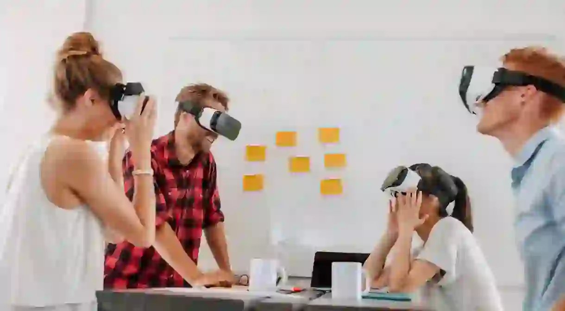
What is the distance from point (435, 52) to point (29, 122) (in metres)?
1.95

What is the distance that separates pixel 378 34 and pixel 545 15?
29.3 inches

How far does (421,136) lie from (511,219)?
532mm

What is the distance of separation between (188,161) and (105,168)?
777 mm

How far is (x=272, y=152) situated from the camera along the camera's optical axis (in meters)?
2.56

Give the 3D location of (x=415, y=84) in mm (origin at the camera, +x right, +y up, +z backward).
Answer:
(607, 327, -2498)

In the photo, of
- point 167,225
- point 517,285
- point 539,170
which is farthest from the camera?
point 517,285

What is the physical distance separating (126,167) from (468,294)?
4.17ft

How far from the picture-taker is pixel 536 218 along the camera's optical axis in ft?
4.33

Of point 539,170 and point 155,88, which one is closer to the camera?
point 539,170

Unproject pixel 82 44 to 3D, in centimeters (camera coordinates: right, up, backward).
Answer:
(-58, 32, -158)

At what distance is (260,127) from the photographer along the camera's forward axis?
258 cm

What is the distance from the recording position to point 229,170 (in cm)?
257

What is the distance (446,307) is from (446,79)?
1.13m

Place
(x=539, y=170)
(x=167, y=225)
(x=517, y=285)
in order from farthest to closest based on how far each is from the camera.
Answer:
(x=517, y=285), (x=167, y=225), (x=539, y=170)

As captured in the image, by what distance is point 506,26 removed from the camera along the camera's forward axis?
2.47 m

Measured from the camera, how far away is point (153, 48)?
105 inches

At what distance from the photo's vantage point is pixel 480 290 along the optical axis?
5.73 ft

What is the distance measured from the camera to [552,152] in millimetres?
1295

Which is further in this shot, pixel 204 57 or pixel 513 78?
pixel 204 57

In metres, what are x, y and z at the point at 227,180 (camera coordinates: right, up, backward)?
(-0.26, -0.12, -2.57)

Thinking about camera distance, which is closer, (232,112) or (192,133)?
(192,133)

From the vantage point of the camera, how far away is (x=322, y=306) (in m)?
1.07
